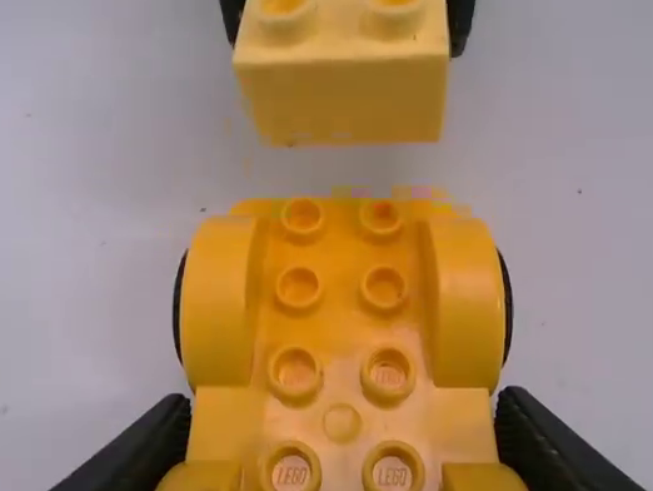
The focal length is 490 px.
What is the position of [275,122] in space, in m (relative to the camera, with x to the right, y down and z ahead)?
(-0.009, -0.021, 0.083)

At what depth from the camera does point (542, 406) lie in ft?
0.264

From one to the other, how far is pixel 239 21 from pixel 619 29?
0.484 feet

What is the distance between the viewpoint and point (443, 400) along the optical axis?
0.262ft

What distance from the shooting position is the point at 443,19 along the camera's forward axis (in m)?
0.072

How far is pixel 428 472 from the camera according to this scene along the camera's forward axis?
0.245 feet

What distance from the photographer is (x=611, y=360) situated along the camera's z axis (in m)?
0.107

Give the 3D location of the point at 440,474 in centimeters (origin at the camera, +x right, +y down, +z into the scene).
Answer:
(1.8, 3.5, 7.4)

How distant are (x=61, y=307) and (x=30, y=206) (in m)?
0.035

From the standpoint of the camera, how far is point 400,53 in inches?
2.79

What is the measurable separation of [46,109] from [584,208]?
6.42 inches

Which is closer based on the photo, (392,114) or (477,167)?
(392,114)

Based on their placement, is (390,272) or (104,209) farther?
(104,209)

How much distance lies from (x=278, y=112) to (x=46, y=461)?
8.6cm

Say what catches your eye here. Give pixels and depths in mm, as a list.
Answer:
- block (344,87): 76 mm

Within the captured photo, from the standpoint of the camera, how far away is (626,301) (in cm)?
11.5

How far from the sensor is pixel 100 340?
4.53 inches

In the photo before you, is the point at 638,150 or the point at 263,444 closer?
the point at 263,444
